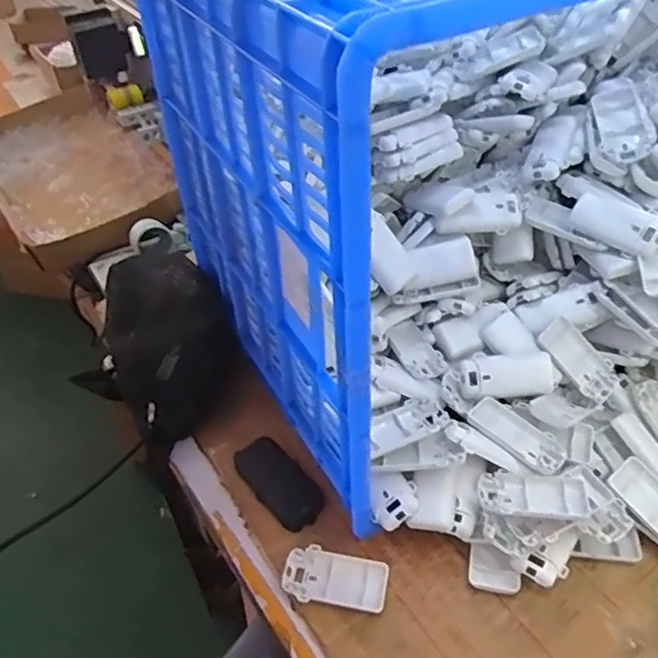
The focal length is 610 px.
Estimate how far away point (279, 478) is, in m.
0.64
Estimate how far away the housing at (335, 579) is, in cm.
57.7
